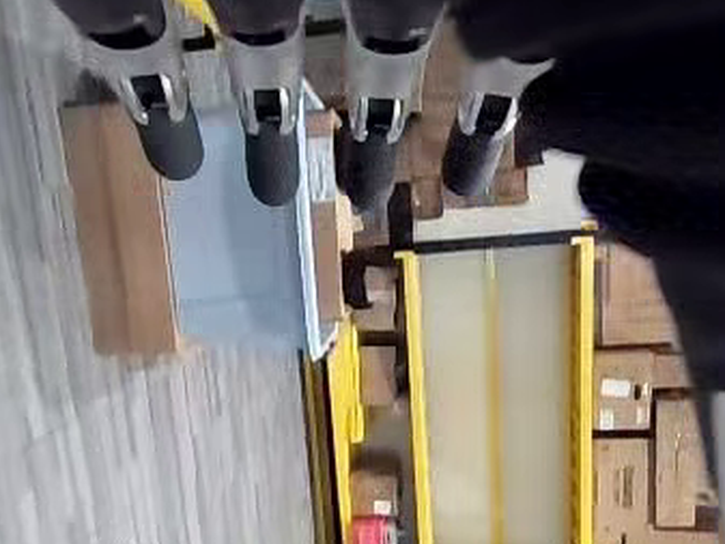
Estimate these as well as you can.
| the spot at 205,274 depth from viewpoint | 48.9 in |
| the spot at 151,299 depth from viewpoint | 49.1 in |
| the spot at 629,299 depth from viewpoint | 102.4 in |
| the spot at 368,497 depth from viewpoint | 114.1 in |
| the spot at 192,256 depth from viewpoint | 49.0 in |
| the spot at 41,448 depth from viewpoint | 41.8 in |
